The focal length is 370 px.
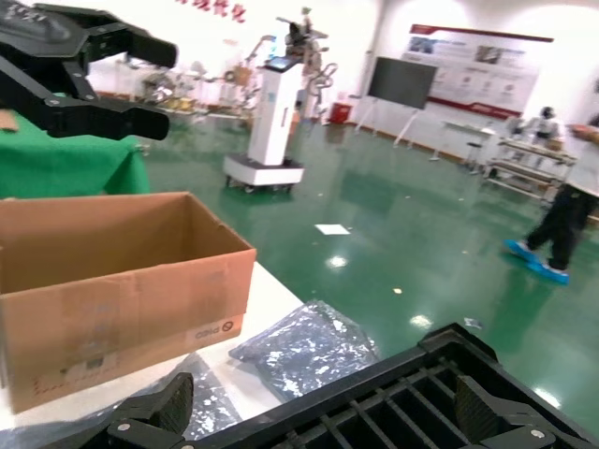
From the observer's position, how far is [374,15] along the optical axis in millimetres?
7670

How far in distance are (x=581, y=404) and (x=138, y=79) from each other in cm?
624.0

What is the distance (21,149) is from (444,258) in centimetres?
288.1

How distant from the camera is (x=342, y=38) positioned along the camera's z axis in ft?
24.394

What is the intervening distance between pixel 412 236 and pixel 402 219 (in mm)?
424

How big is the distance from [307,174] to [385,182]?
1.213 metres

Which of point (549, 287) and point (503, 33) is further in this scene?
point (503, 33)

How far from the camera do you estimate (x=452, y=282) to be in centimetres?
268.2

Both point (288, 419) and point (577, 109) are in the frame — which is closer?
point (288, 419)

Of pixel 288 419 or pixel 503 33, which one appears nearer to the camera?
pixel 288 419

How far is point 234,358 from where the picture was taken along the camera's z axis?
0.563 m

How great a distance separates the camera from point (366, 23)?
25.074 feet

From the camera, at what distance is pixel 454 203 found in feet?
16.415

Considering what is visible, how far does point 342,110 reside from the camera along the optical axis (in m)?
8.217

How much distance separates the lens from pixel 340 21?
23.770ft

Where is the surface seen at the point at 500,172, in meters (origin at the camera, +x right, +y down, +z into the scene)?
(3.523, -0.965, 6.457)

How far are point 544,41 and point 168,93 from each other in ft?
20.293

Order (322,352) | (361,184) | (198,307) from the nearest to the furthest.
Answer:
1. (198,307)
2. (322,352)
3. (361,184)

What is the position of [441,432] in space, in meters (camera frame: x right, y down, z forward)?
(0.145, 0.213, 0.376)

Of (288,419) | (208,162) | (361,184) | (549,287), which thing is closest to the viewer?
(288,419)

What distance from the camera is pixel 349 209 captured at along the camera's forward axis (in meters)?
3.707

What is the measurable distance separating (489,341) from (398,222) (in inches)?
69.47

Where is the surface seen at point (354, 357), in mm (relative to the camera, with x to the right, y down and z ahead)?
(88, 219, 613)
